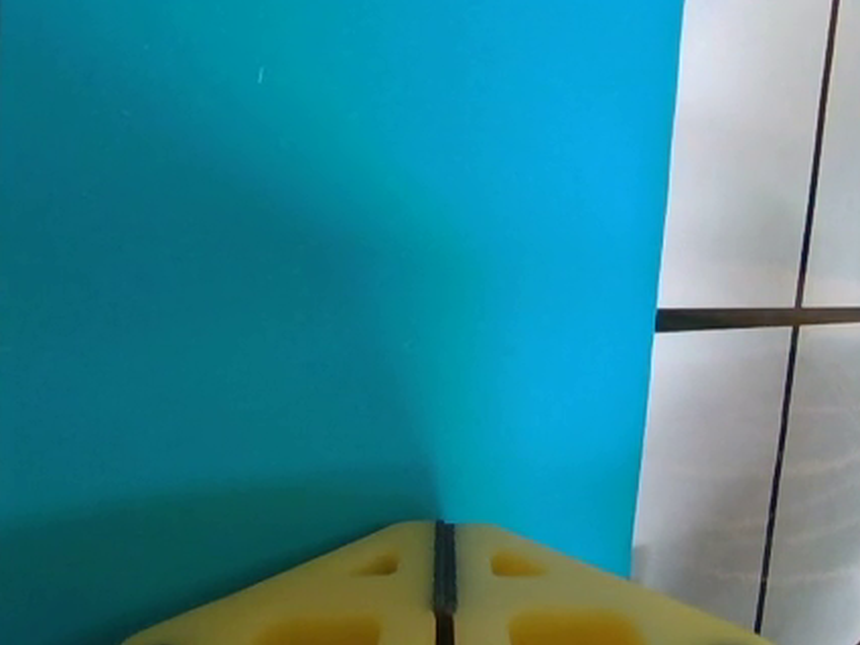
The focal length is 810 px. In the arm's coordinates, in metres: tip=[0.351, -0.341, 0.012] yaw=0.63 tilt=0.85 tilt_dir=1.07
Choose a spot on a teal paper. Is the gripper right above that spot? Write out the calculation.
Teal paper: at (339, 45)
Spot straight below the gripper: (416, 547)
Offset right in the image ≈ -0.012 m
Offset up in the image ≈ 0.058 m
Image right, in the arm's axes = (cos(yaw), sin(yaw)) = (cos(0.63), sin(0.63)) = (0.808, 0.589)
Image up, in the arm's axes = (-sin(yaw), cos(yaw)) = (-0.589, 0.808)
Move = offset right × image right + offset up × image up = -0.012 × (0.808, 0.589) + 0.058 × (-0.589, 0.808) = (-0.044, 0.040) m
Goal = tip + move = (0.351, -0.341) + (-0.044, 0.040) = (0.307, -0.301) m
Distance to move = √((-0.044)² + 0.040²) = 0.059 m
Lined up (within 0.02 m)? 0.059 ≥ 0.02, so no
